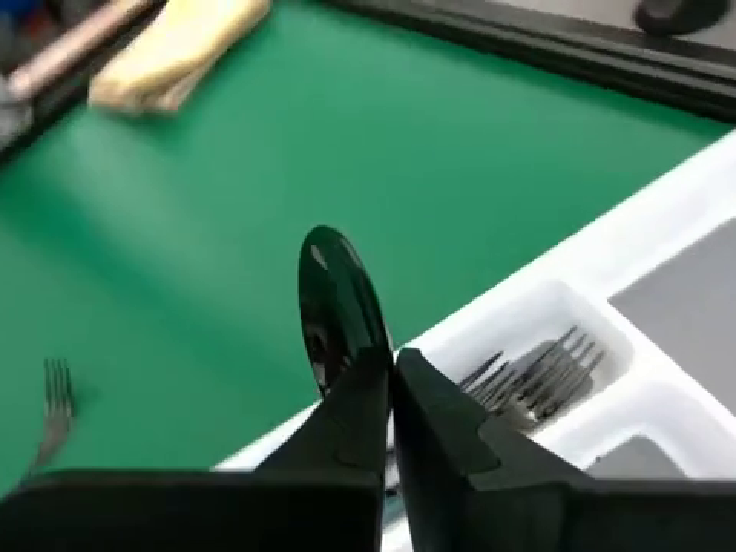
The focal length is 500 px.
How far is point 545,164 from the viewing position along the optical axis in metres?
0.320

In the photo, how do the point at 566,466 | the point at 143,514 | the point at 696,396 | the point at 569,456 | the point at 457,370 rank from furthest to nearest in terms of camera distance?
the point at 457,370 → the point at 569,456 → the point at 696,396 → the point at 566,466 → the point at 143,514

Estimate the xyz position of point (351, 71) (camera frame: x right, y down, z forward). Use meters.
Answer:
(-0.015, -0.177, 0.429)

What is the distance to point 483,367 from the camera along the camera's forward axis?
245 millimetres

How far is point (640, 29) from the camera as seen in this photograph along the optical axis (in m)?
1.546

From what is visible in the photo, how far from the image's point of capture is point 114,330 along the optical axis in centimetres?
34.1

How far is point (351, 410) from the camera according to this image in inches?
2.93

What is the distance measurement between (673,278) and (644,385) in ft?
0.281

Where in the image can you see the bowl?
(341, 302)

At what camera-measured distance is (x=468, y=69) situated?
0.390m

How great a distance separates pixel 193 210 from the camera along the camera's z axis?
387 mm

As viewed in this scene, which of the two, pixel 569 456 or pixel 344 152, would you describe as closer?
pixel 569 456

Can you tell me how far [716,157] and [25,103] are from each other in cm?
63.8

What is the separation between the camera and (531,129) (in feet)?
1.113

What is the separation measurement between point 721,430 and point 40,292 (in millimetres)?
443

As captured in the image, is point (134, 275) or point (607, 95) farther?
point (134, 275)

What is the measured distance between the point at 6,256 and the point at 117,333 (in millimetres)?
180

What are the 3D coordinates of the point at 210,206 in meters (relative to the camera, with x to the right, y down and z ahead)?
(-0.124, -0.055, 0.385)
